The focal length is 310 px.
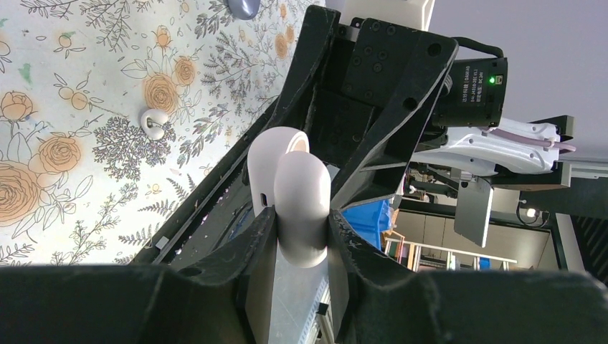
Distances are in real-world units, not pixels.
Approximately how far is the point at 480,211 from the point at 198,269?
1.13 m

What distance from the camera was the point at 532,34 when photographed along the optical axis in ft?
1.93

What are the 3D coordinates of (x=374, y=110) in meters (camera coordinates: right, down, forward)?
(0.046, -0.043, 0.205)

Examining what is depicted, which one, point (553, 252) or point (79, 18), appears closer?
point (79, 18)

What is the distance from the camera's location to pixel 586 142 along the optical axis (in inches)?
27.07

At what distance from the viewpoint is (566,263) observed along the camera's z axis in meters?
3.94

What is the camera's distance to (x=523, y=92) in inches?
26.19

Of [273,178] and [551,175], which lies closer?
[273,178]

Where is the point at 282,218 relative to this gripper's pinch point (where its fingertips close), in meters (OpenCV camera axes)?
(-0.007, -0.001, -0.022)

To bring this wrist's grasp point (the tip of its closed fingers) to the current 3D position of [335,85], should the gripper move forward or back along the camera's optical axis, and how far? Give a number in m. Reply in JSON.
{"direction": "forward", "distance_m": 0.066}

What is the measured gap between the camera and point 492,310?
0.102 feet

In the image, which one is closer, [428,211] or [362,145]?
[362,145]

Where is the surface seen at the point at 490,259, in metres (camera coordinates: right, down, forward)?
(2.491, 1.127, 4.107)

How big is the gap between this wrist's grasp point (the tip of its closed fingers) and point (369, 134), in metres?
0.06

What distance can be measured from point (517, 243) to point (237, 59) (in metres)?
4.94

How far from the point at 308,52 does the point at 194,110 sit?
195 millimetres

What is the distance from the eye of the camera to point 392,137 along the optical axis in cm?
19.7

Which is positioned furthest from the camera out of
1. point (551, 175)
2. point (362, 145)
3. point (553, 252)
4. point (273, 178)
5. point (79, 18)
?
point (553, 252)

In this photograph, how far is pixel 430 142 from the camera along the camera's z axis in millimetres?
330

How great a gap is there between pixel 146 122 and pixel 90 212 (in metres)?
0.09

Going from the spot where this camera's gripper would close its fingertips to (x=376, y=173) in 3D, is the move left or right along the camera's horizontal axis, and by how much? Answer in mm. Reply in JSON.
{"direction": "right", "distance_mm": 50}

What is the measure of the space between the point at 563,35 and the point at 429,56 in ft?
2.00

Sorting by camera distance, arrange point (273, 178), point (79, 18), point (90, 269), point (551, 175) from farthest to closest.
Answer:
point (551, 175) → point (79, 18) → point (273, 178) → point (90, 269)

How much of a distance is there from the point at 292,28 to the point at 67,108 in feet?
1.29

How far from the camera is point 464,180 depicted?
1.10 m

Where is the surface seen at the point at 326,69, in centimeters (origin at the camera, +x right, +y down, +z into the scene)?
(1.4, -7.2, 20.9)

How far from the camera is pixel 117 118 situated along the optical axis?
0.26 metres
